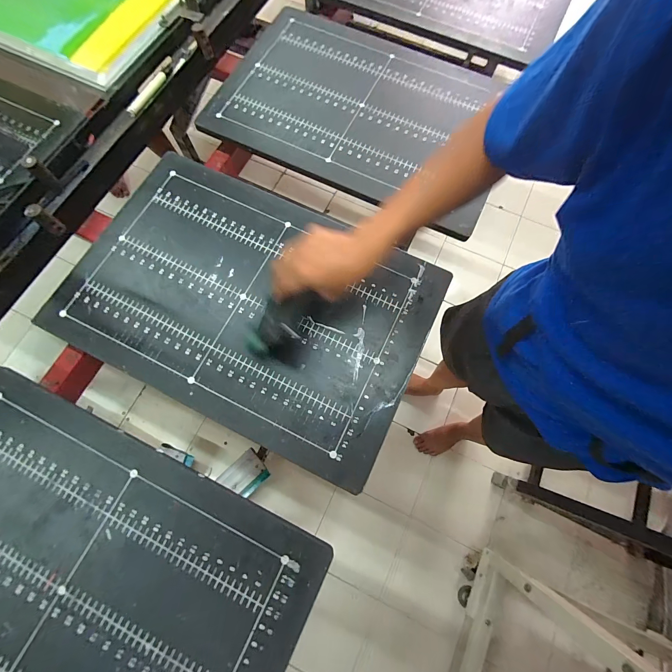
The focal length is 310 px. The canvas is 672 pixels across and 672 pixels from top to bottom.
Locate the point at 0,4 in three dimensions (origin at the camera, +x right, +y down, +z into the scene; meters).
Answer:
(-0.834, -0.822, 0.764)

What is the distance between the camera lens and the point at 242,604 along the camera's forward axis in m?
0.399

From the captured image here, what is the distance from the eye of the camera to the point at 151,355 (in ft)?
1.613

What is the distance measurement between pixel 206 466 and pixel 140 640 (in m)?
0.921

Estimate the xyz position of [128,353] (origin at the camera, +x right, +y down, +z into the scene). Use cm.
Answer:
(-33.7, 3.0, 49.2)

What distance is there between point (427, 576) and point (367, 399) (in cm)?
115.0

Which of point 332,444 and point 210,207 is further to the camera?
point 210,207

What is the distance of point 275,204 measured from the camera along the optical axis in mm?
577

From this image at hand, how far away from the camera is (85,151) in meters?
0.602

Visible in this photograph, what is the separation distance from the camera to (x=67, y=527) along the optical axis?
422 mm

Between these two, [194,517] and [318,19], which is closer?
[194,517]

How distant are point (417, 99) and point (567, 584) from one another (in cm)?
187.5

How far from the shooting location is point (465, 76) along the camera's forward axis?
0.696 m

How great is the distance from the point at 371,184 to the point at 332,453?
0.498 m

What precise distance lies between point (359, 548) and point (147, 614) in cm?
99.2

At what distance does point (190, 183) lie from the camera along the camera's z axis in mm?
594

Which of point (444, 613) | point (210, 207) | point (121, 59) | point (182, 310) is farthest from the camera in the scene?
point (444, 613)

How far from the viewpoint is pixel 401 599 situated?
45.53 inches

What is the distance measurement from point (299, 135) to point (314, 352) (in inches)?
18.15

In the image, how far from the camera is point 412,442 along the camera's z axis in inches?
52.35

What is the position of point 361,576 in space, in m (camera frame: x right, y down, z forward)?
(0.097, 0.925, 1.163)

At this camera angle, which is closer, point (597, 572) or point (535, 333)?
point (535, 333)

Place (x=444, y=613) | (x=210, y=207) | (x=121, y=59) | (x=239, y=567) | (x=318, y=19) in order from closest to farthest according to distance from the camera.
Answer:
1. (x=239, y=567)
2. (x=210, y=207)
3. (x=121, y=59)
4. (x=318, y=19)
5. (x=444, y=613)
